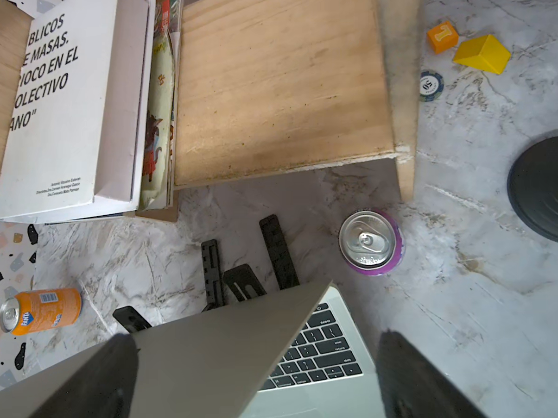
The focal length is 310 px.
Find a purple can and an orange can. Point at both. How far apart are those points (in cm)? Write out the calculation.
Purple can: pixel (371, 243), depth ~ 30.9 cm
Orange can: pixel (37, 310), depth ~ 53.8 cm
Offset in the image plane ~ 51.8 cm
Depth offset = 53.8 - 30.9 = 22.9 cm
Distance = sqrt(offset in the image plane**2 + depth offset**2) = sqrt(51.8**2 + 22.9**2) = 56.6 cm
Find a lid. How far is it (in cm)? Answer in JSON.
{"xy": [9, 312], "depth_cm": 52.3}
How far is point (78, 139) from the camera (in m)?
0.267
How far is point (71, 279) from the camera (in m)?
0.647
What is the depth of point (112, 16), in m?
0.281
